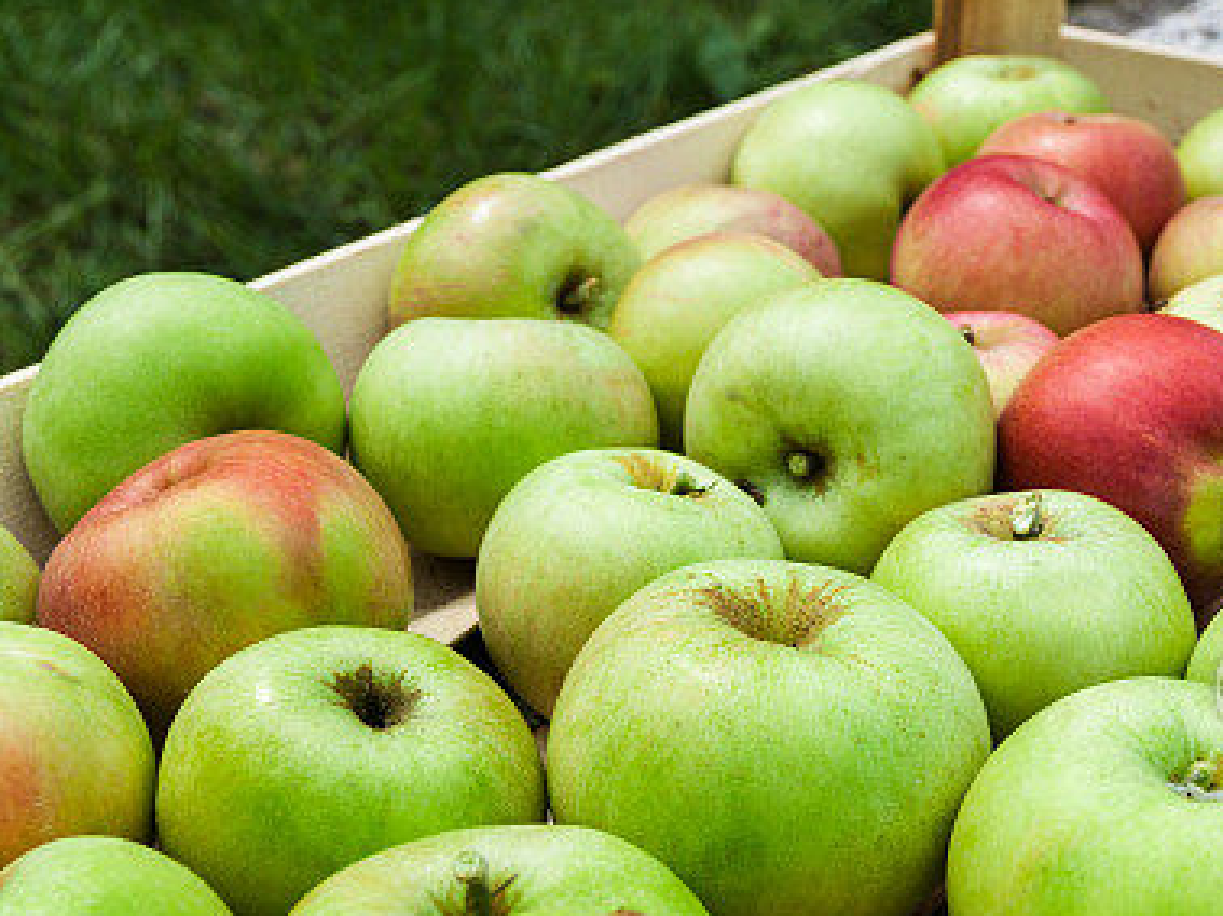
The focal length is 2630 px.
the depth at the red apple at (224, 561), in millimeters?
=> 505
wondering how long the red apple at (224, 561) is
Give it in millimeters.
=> 71
